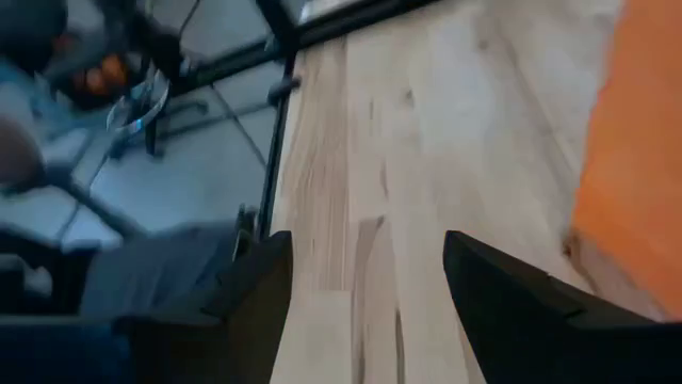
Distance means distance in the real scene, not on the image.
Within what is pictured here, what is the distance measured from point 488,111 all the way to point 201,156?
1.703m

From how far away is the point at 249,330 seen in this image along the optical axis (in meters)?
0.065

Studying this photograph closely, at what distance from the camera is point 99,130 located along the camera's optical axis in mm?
2320

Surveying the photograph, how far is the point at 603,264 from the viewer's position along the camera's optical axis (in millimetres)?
255

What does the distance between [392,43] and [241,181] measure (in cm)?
119.8

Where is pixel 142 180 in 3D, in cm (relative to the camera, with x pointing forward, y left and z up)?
(192.4, 110.4, 5.2)

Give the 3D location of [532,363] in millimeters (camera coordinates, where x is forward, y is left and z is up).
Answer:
(67, -37, -34)

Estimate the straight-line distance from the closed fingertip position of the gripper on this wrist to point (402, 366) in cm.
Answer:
20.0

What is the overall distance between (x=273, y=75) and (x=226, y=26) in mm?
2414

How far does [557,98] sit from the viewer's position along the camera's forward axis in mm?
355

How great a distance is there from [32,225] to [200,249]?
2103 millimetres

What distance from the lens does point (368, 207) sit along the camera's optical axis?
0.368 meters

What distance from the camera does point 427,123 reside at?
0.405 metres

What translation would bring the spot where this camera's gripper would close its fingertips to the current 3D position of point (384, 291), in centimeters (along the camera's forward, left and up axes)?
(19.8, -2.9, -7.1)

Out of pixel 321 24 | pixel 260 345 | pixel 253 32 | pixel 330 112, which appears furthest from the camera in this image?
pixel 253 32

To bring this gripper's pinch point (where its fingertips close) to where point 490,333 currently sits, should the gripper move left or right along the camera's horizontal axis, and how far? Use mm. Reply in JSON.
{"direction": "right", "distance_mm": 25}

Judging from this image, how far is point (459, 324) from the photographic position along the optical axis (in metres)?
0.268

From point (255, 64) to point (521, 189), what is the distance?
51.7cm

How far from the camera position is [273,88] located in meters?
0.571

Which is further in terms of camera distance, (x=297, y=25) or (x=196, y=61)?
(x=196, y=61)

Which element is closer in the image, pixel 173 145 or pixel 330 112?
pixel 330 112

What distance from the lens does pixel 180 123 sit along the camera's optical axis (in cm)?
211.5

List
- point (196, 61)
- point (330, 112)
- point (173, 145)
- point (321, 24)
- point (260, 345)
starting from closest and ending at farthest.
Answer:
point (260, 345) < point (330, 112) < point (321, 24) < point (196, 61) < point (173, 145)

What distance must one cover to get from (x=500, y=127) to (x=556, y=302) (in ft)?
1.106

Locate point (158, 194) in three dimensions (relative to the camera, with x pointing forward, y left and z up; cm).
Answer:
(179.2, 94.4, -2.3)

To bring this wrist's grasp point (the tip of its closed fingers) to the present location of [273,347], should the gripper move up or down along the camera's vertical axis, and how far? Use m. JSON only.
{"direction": "down", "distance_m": 0.018}
